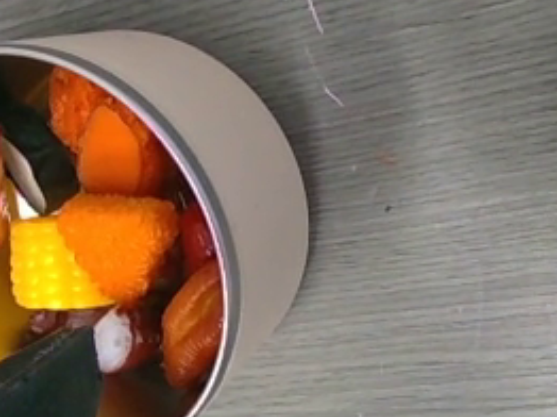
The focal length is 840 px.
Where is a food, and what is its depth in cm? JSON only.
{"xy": [192, 324], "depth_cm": 23.1}
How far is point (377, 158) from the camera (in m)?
0.25
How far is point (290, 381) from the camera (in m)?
0.28
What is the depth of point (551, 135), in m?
0.23
